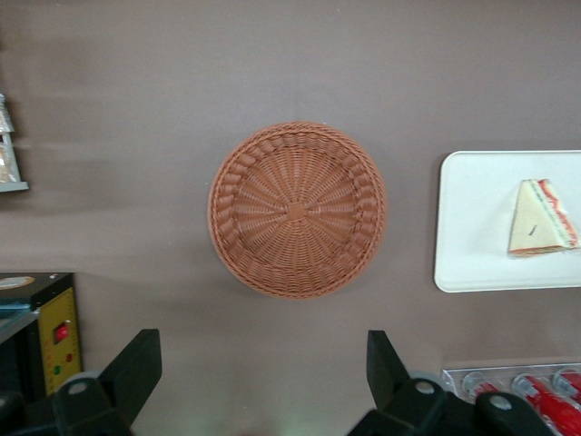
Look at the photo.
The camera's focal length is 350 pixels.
viewer distance to the sandwich @ column 542, row 219 ... 0.601 meters
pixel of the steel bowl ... no steel bowl in view
basket pixel ... column 299, row 209
pixel of the tray ... column 477, row 228
